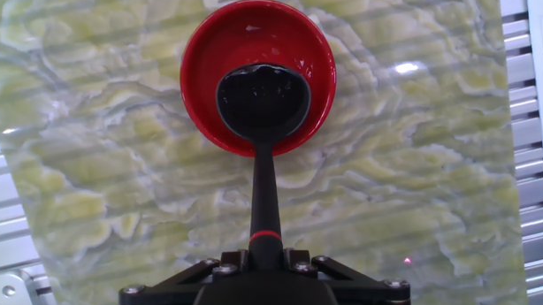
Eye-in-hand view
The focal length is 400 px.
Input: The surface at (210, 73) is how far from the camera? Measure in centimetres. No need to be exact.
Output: ~44 centimetres
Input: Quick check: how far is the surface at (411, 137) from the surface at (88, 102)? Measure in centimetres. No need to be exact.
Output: ~39 centimetres
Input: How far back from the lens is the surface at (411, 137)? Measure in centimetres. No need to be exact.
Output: ~49 centimetres
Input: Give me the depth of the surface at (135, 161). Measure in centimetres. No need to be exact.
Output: ~48 centimetres
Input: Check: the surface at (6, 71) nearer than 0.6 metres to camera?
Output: yes
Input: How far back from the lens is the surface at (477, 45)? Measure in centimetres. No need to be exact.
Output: ~47 centimetres
